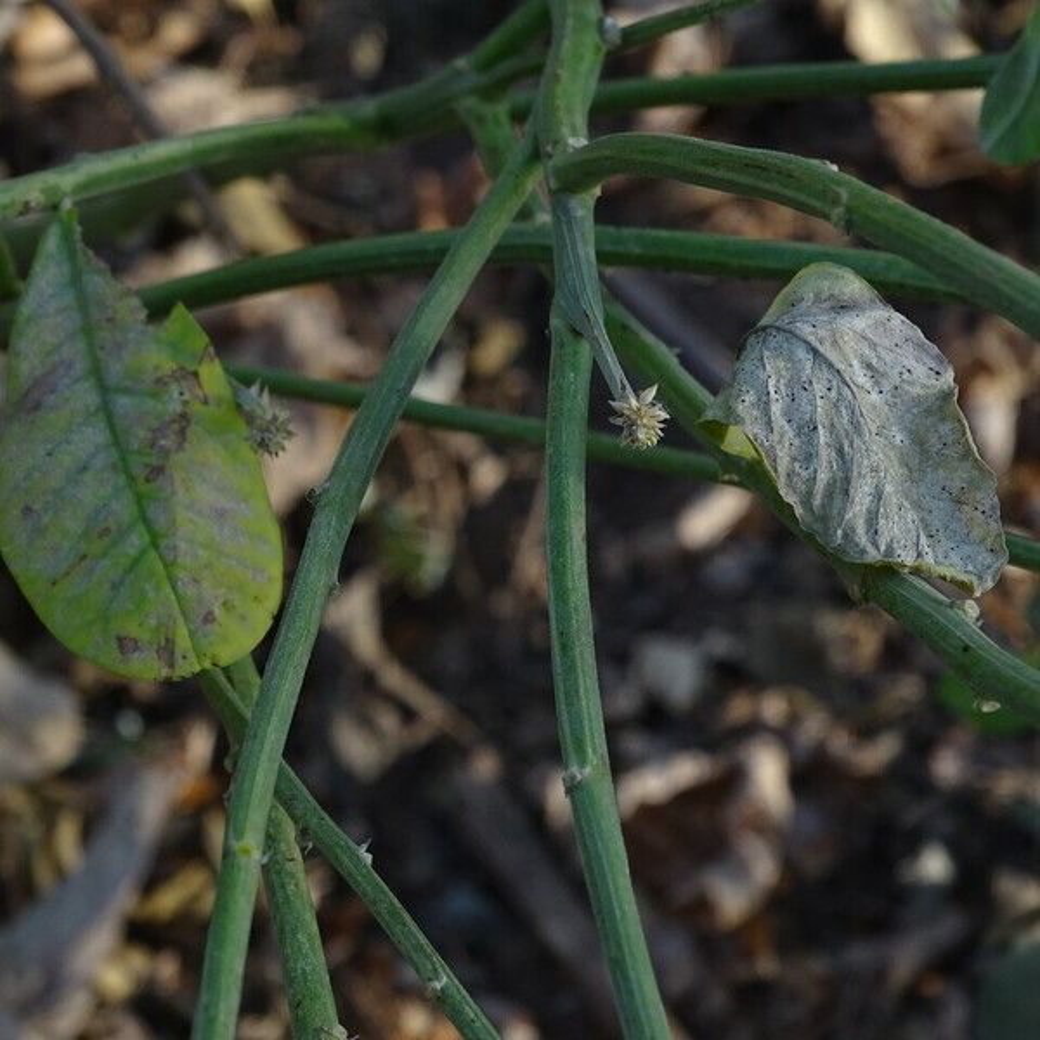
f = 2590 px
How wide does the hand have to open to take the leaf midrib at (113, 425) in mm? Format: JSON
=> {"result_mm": 1}
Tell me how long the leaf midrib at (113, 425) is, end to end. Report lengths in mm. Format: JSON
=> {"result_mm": 65}
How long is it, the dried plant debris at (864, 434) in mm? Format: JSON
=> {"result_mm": 43}
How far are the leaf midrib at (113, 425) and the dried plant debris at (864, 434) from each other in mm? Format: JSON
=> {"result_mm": 104}
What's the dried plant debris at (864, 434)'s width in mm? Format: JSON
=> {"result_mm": 25}
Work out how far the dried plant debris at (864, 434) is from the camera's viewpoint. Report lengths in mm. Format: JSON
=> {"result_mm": 312}
